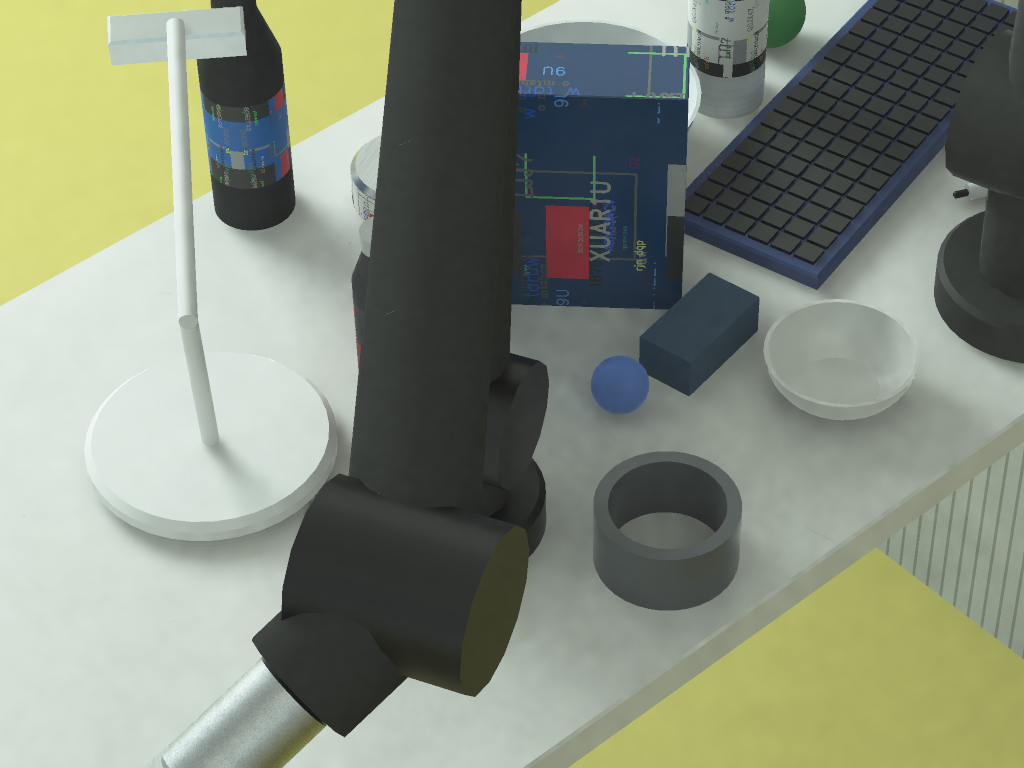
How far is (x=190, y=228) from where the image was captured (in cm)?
176.2

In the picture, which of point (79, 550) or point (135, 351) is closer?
point (79, 550)

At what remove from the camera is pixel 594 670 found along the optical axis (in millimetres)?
1754

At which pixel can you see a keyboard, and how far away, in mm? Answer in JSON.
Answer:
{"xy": [842, 137], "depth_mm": 2094}

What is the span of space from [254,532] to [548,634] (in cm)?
20.9

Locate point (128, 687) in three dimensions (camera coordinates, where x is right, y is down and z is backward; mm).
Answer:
(-239, 189, -1750)

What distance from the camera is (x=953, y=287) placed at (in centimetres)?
194.6

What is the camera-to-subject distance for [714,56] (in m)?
2.10

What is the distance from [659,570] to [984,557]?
988 millimetres

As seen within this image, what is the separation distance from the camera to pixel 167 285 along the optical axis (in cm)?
201.4

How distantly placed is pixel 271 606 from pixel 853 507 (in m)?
0.39

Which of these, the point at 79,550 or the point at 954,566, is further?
the point at 954,566

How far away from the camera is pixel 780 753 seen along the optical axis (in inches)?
103.81

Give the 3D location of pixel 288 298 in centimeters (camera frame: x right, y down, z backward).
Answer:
(-15.9, -6.1, -200.2)

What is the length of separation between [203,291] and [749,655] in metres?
0.91

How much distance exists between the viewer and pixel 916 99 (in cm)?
212.2

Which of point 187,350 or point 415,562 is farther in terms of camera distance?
point 187,350

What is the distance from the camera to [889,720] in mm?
2662
